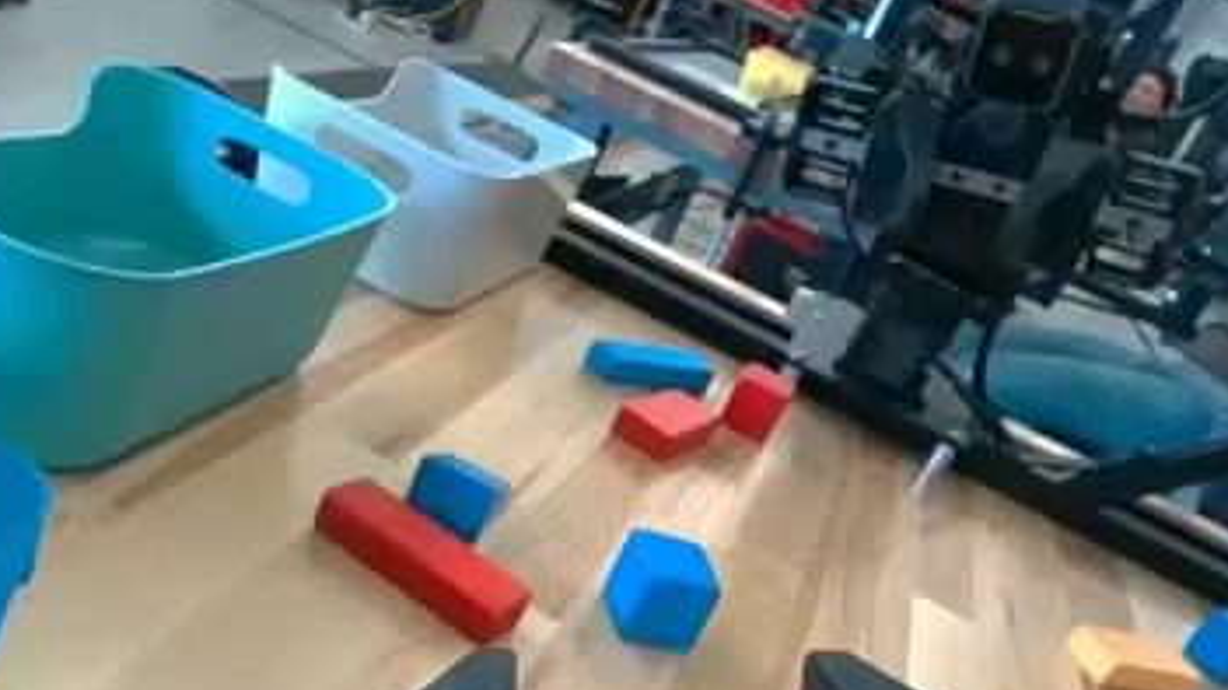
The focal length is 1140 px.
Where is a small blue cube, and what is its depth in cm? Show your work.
Location: (662, 590)
Opposite edges: (611, 578), (716, 604)
Size in pixels = √((716 − 611)² + (604 − 578)²) = 108 px
True size ≈ 3.9 cm
Depth = focal length × true size ÷ size in pixels = 1140 × 3.9 ÷ 108 = 41.2 cm
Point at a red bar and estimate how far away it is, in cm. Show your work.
Location: (393, 537)
Opposite edges: (327, 491), (516, 624)
Size in pixels = √((516 − 327)² + (624 − 491)²) = 231 px
True size ≈ 7.9 cm
Depth = focal length × true size ÷ size in pixels = 1140 × 7.9 ÷ 231 = 39.0 cm
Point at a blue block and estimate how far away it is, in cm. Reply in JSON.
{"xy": [655, 366], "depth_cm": 62.1}
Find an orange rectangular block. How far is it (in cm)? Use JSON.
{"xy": [1131, 663], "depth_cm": 53.4}
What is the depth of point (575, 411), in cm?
56.0
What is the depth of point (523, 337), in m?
0.614
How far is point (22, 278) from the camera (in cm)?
30.5
